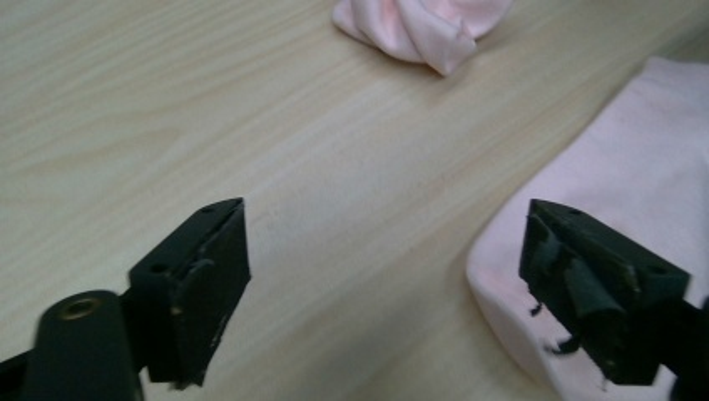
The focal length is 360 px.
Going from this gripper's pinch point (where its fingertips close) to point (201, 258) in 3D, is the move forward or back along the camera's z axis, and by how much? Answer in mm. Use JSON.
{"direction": "back", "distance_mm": 42}

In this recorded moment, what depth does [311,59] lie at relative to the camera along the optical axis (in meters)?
0.184

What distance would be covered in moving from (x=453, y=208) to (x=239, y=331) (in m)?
0.096

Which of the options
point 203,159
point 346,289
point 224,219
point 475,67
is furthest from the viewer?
point 475,67

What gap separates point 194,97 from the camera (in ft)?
0.570

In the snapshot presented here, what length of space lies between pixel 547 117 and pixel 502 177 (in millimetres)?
42

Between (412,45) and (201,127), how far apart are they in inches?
4.12

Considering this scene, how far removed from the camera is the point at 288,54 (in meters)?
0.186

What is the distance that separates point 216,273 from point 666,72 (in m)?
0.228

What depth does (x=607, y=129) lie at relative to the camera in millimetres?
165

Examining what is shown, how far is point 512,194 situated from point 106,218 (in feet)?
0.557

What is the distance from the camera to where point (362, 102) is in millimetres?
173

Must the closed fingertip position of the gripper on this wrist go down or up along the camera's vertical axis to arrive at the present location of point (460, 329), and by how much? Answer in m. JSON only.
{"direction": "down", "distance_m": 0.040}

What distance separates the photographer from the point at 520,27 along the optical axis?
0.196 meters

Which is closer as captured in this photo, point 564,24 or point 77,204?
point 77,204

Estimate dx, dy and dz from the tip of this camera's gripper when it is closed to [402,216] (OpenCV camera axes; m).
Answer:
(0.010, -0.001, 0.036)

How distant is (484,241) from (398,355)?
0.183 feet

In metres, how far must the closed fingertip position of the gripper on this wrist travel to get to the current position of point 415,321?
0.044

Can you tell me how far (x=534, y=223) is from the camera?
0.088m

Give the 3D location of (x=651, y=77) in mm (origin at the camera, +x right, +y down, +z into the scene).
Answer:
(148, -61, 179)

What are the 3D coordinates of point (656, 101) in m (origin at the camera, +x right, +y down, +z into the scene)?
(0.145, -0.048, 0.173)

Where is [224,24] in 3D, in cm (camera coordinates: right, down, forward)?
(-7.0, -9.5, 19.4)

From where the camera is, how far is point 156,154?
16.1 cm

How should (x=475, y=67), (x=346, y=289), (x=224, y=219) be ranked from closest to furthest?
(x=224, y=219) → (x=346, y=289) → (x=475, y=67)

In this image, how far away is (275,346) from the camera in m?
0.129

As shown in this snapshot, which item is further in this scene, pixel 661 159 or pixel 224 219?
pixel 661 159
